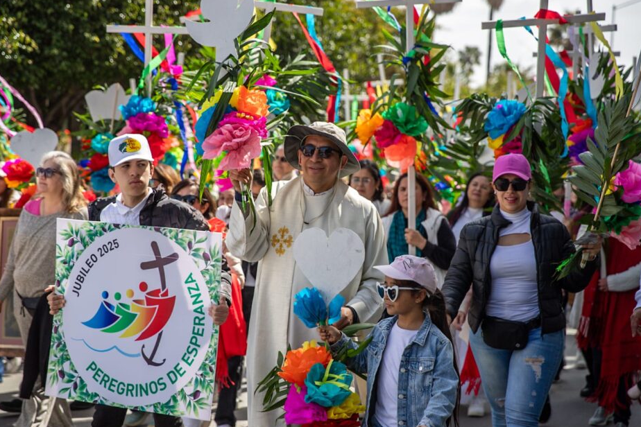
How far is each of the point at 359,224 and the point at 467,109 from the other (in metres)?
2.41

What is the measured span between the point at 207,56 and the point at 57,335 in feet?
9.07

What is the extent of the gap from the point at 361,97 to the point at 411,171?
699 cm

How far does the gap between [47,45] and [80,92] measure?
4.97 m

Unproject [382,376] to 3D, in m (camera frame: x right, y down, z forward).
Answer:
(0.29, 0.76, 4.03)

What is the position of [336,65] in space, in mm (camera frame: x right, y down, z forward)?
(414, -3929, 22862)

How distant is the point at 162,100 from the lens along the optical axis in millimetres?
7495

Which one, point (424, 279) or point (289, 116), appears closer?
point (424, 279)

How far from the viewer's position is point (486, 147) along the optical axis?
26.1 ft

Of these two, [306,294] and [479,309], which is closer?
[306,294]

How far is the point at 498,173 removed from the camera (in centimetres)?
491

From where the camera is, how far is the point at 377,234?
4.46 metres

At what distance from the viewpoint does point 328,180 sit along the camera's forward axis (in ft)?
14.3

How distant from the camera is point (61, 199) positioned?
5.93 metres

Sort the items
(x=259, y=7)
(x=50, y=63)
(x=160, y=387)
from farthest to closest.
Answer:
(x=50, y=63) → (x=259, y=7) → (x=160, y=387)

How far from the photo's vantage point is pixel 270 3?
5365 millimetres

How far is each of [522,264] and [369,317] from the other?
1.11 meters

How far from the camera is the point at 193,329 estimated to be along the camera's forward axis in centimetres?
457

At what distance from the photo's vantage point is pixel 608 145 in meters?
4.20

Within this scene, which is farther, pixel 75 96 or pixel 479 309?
pixel 75 96

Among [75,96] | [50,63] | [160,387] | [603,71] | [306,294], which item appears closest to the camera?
[306,294]

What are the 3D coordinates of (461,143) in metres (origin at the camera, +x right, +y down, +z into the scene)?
(1.13, -0.56, 6.87)

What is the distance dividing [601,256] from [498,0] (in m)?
32.8
